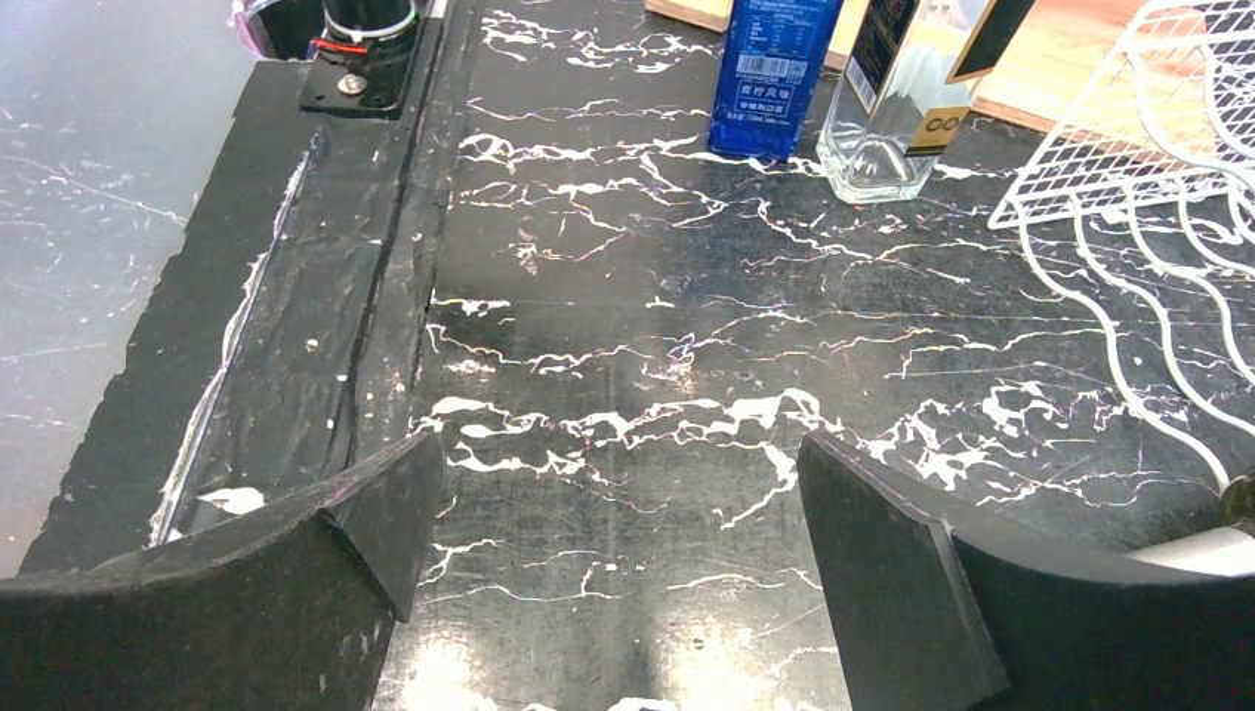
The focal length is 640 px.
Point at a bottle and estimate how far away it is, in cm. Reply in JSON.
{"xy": [930, 43], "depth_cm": 33.1}
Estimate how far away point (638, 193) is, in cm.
42.2
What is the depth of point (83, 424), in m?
0.316
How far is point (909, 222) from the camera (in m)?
0.421
